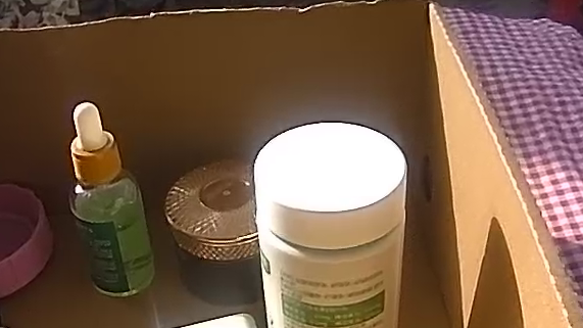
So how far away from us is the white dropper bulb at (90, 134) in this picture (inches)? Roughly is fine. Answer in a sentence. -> The white dropper bulb at (90, 134) sits 12 in from the camera.
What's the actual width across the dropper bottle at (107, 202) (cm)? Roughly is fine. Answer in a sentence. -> The true width of the dropper bottle at (107, 202) is 3 cm.
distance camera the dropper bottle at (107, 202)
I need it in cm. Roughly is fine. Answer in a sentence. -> The z-distance from the camera to the dropper bottle at (107, 202) is 31 cm.
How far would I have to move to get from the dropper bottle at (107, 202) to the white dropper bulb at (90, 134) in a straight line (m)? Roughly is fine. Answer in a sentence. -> distance from the dropper bottle at (107, 202) to the white dropper bulb at (90, 134) is roughly 0.03 m
